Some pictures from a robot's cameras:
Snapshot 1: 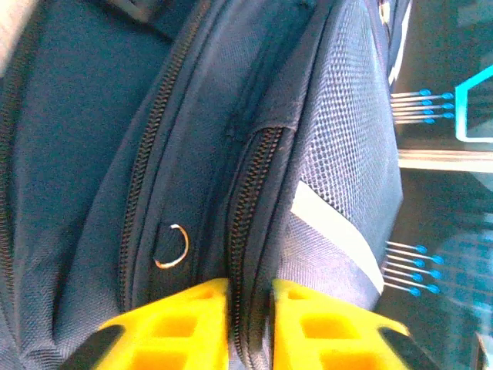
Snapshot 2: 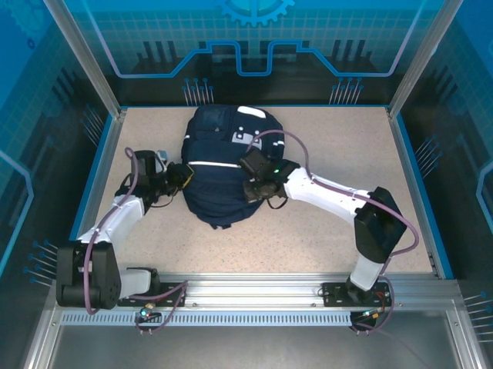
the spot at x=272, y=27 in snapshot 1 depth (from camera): 9.8 cm
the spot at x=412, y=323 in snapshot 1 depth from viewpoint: 73.4 cm
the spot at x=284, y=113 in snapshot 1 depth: 8.4 cm
